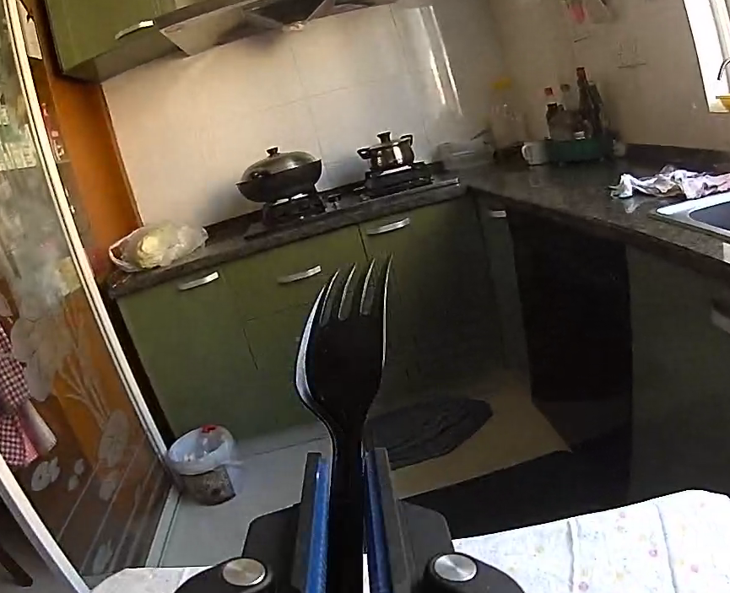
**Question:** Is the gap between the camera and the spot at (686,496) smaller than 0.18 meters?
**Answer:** no

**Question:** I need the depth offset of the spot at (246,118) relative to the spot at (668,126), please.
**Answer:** The spot at (246,118) sits 0.75 meters further back.

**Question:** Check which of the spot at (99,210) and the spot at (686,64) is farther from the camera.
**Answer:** The spot at (99,210) is deeper.

